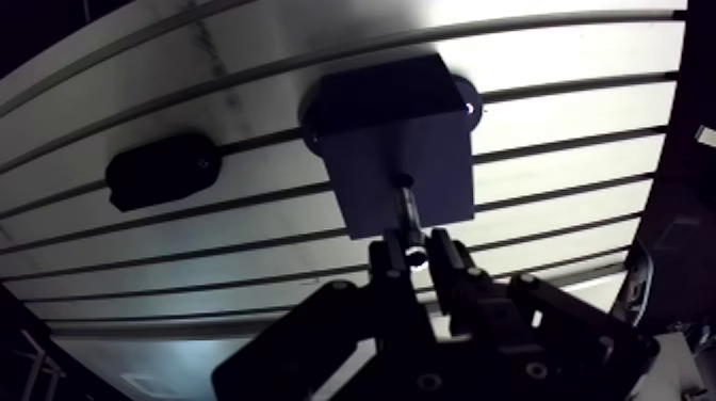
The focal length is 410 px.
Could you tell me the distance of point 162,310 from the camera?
43.6 cm

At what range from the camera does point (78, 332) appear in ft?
1.614

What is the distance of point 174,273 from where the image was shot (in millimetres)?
385

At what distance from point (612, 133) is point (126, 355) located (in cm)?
64.2

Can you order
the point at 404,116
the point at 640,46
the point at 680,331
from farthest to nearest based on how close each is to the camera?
the point at 680,331 → the point at 640,46 → the point at 404,116

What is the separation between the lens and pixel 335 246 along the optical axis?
352 millimetres

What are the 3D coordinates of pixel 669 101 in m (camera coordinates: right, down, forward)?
(0.259, -0.081, 0.240)

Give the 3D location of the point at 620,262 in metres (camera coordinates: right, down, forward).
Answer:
(0.306, 0.064, 0.371)

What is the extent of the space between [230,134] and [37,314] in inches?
19.04

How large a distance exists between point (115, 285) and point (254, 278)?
174mm

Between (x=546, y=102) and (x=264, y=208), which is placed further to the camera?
(x=264, y=208)

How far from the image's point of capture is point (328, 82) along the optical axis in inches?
9.34

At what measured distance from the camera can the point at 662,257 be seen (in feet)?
6.255

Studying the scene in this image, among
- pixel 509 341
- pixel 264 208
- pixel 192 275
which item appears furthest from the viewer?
pixel 192 275

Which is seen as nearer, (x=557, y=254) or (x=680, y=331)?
(x=557, y=254)

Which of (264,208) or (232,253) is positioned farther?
(232,253)

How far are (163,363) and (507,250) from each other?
18.54 inches

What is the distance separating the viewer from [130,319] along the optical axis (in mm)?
458

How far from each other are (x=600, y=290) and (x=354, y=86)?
0.361 m

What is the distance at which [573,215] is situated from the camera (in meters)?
0.324

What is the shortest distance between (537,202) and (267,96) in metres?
0.229

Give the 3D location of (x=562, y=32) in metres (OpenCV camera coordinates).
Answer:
(0.139, -0.109, 0.216)

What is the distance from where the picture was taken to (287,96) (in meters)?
0.256
